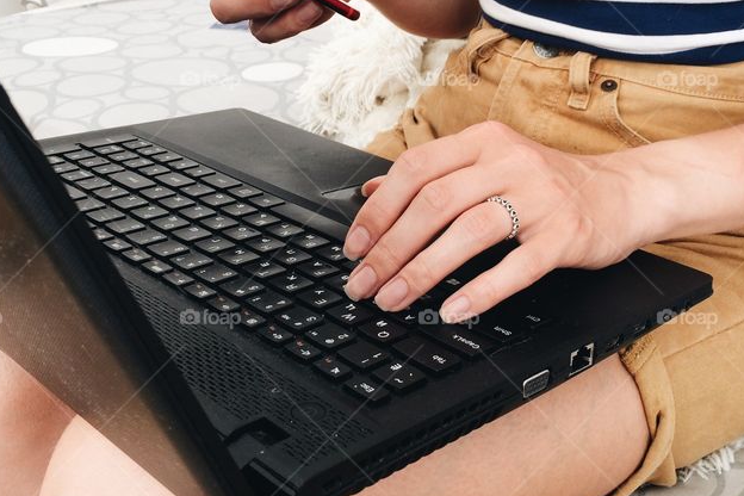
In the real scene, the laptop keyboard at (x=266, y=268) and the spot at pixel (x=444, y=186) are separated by 9.7 cm, point to point.
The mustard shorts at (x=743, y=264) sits 75.7 cm from the camera.
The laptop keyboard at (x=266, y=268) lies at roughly 65.8 cm from the camera.
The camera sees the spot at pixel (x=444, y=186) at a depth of 63.0 cm.
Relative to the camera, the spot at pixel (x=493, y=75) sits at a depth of 84.6 cm.
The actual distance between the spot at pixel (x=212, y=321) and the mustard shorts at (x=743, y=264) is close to 30.3 cm.
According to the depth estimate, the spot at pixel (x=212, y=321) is 61.5 cm from the camera.
